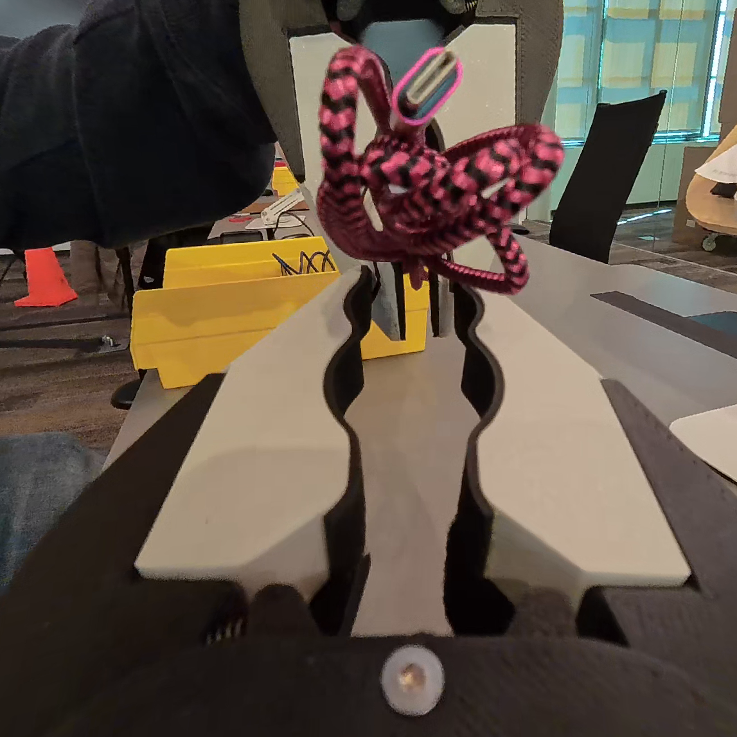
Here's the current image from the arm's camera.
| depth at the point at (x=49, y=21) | 119.9 in |
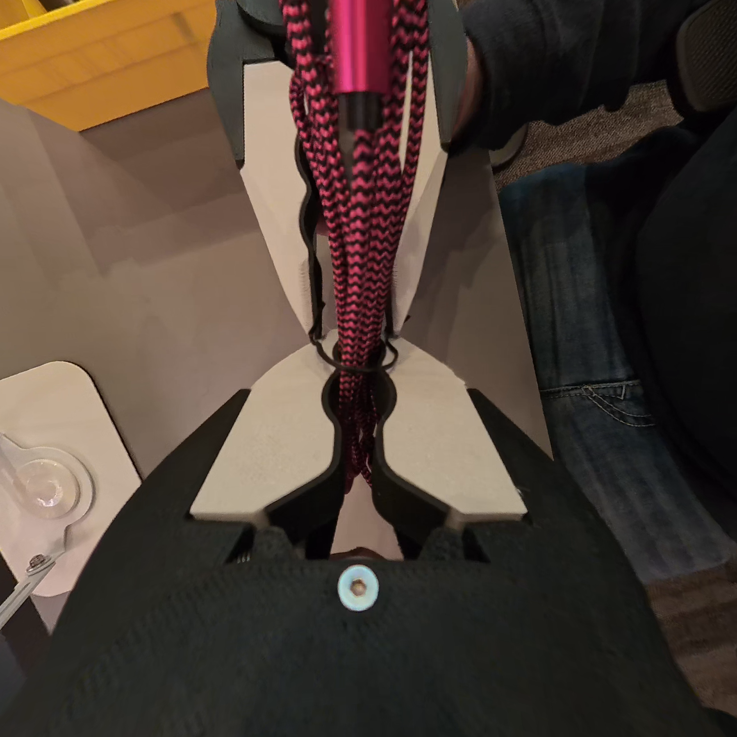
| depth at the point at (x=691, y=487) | 13.1 in |
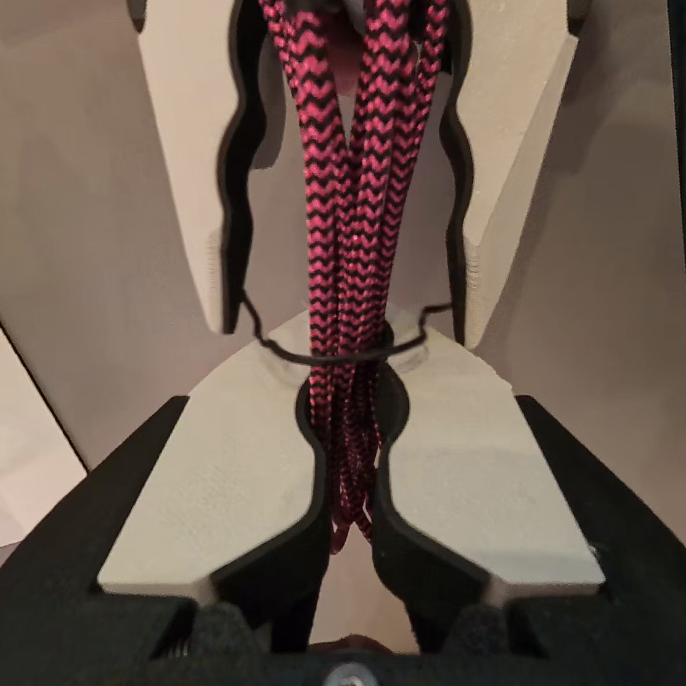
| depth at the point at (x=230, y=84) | 4.1 in |
